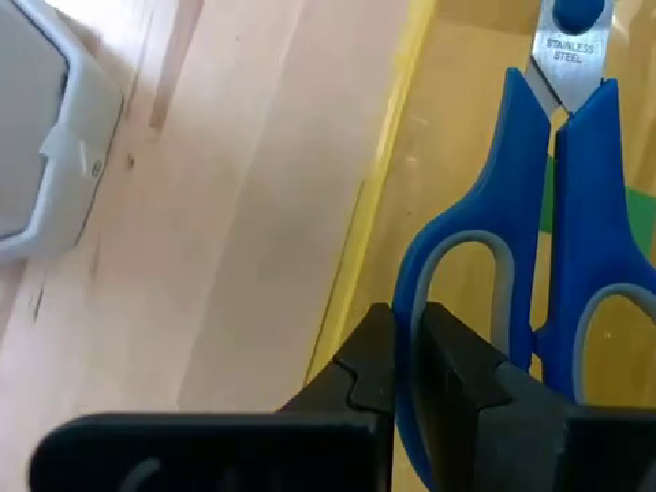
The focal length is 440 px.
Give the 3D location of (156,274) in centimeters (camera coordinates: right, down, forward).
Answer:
(-6.8, 1.1, 18.3)

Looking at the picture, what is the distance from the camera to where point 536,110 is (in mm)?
93

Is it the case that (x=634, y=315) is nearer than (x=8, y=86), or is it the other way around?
(x=634, y=315)

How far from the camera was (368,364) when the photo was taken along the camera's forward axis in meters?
0.07

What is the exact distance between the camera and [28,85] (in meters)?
0.16

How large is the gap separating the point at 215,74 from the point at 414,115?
0.08m

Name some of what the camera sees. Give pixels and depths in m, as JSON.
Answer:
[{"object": "blue-handled scissors", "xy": [565, 286], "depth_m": 0.095}]

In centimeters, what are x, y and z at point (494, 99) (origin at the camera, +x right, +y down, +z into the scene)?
(5.9, -5.2, 15.1)

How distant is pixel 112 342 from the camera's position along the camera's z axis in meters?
0.19

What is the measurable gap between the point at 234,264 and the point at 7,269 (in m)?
0.11

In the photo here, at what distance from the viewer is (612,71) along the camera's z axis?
14.0 centimetres

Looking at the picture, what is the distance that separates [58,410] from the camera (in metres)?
0.19

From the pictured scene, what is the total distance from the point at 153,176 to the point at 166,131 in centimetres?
1.9

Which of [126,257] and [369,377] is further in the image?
[126,257]

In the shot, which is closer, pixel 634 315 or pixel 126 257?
pixel 634 315

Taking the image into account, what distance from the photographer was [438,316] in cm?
9.5

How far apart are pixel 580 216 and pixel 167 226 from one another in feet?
0.49

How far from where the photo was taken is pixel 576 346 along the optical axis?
9.5 centimetres
